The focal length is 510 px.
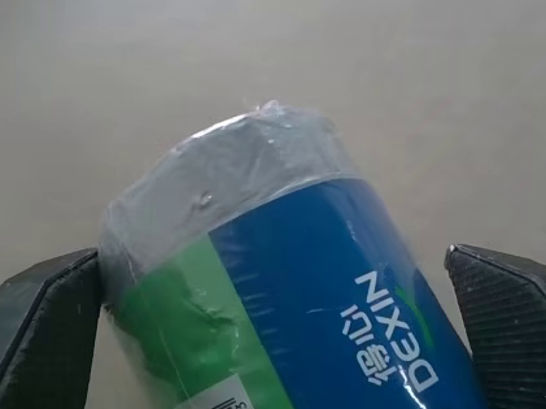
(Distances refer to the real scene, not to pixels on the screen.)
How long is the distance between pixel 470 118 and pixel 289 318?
0.296 feet

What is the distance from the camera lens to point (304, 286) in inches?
2.97

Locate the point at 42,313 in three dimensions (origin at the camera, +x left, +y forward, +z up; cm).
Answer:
(3.2, 6.8, -1.5)

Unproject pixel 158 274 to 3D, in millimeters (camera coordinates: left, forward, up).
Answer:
(18, 81, -11)

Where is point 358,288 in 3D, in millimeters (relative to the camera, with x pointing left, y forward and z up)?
(-13, 76, -13)

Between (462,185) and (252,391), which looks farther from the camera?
(462,185)

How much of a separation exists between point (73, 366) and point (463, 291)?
0.070 metres

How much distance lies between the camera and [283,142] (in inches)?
3.46

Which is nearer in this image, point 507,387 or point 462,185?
point 507,387

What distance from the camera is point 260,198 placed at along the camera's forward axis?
0.082 meters

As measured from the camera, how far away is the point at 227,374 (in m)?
0.073

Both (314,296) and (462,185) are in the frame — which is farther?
(462,185)

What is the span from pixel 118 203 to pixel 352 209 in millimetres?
41

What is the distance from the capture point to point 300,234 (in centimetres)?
7.9

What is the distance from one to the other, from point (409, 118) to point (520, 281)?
7.2 centimetres

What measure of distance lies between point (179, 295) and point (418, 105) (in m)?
0.093

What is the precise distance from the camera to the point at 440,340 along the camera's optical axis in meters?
0.076

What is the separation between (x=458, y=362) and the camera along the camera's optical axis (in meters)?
0.076

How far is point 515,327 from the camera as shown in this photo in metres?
0.078

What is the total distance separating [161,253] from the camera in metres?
0.082
